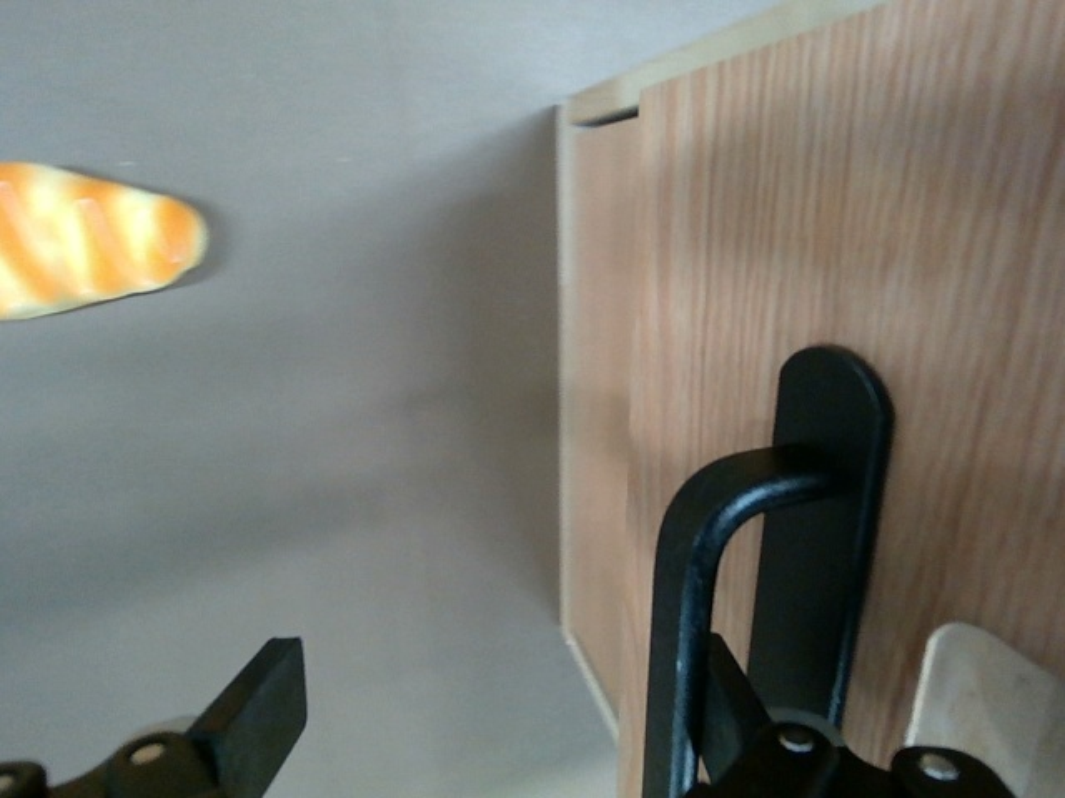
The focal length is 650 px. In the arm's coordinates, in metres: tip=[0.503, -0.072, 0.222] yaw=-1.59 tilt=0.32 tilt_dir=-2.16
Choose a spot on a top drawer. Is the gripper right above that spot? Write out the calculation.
Top drawer: pixel (901, 235)
Spot straight below the gripper: (408, 379)
Gap right in the image ≈ 0.080 m
Gap up in the image ≈ 0.093 m
Image right, in the arm's axes = (cos(yaw), sin(yaw)) = (cos(-1.59), sin(-1.59)) = (-0.019, -1.000)
Image up, in the arm's axes = (-sin(yaw), cos(yaw)) = (1.000, -0.019)
Move = gap right × image right + gap up × image up = 0.080 × (-0.019, -1.000) + 0.093 × (1.000, -0.019) = (0.091, -0.082) m
New position = tip + move = (0.503, -0.072) + (0.091, -0.082) = (0.594, -0.154) m
Distance to move = √(0.091² + (-0.082)²) = 0.122 m
Lined up (within 0.02 m)? 0.122 ≥ 0.02, so no
